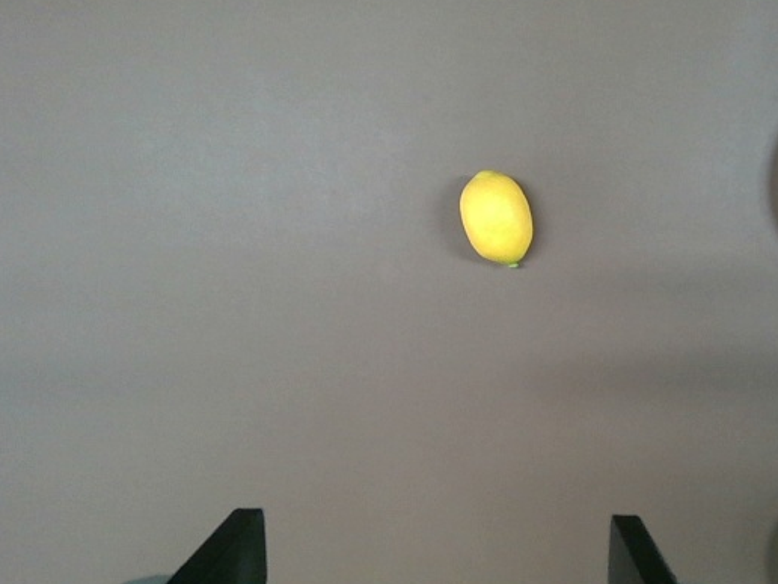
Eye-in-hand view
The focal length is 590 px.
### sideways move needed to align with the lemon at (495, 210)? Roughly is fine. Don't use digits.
Right three centimetres

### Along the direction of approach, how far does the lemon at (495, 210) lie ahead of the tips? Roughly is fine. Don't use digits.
Thirty-six centimetres

